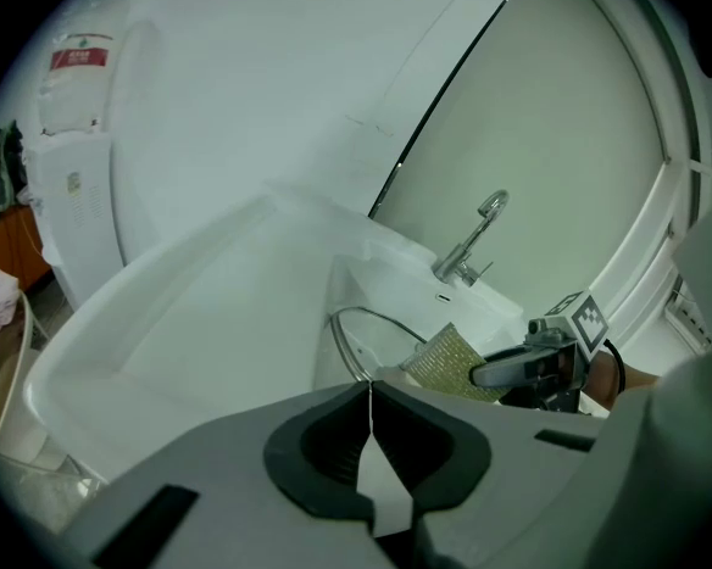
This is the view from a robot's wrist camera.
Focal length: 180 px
(1) Depth order question: does the point at (295, 352) come after the point at (517, 263) going away from the camera? Answer in JSON.
Solution: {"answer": false}
(2) What is the distance between the point at (421, 311) and the point at (295, 352), measured point to point? [cm] Answer in JSON.
Solution: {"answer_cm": 36.6}
(3) does the point at (284, 258) sit further than 20 centimeters away from the lens
Answer in JSON.
Solution: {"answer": true}
(4) The point at (257, 258) and the point at (350, 187): which is further from the camera? Answer in JSON.
Solution: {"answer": "point at (350, 187)"}
(5) Distance of the point at (421, 311) from the lens? [cm] Answer in JSON.
Solution: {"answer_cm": 45.5}
